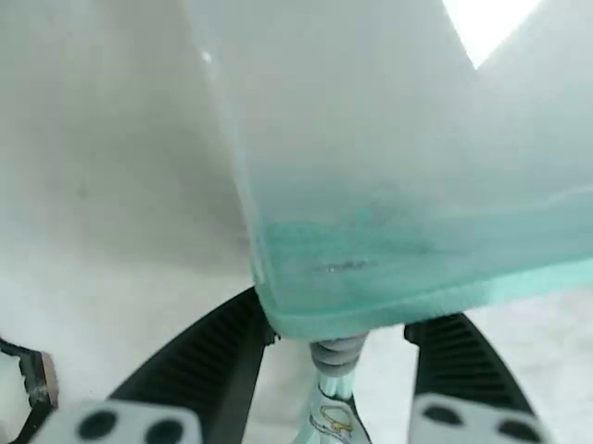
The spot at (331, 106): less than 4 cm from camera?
no
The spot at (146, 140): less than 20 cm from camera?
yes
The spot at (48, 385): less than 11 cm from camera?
no
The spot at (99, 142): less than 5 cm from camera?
no
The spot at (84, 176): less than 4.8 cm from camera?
no
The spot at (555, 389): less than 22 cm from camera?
yes
